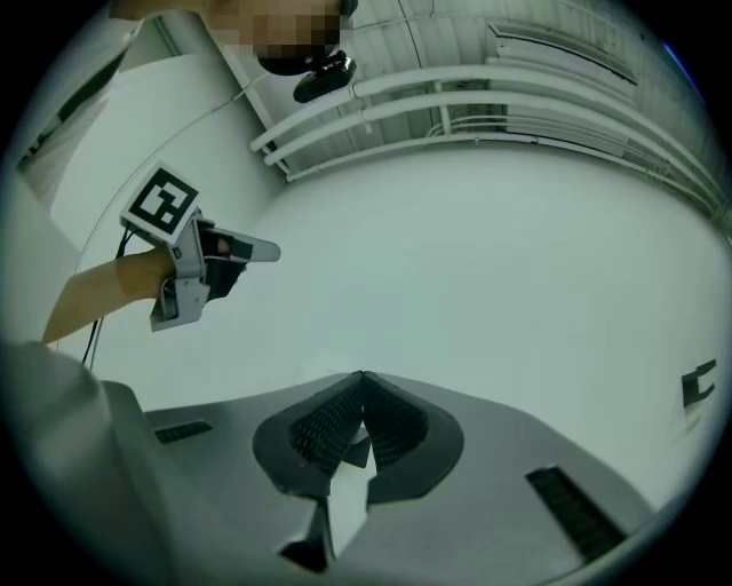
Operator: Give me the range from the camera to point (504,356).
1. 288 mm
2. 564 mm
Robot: 1
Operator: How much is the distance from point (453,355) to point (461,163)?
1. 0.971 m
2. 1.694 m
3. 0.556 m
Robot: 1
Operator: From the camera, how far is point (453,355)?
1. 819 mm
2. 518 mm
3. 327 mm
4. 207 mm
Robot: 3
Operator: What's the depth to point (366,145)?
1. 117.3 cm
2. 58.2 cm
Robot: 1
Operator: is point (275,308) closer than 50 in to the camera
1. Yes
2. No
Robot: 1
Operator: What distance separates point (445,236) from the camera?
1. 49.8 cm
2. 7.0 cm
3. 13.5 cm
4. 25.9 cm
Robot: 1
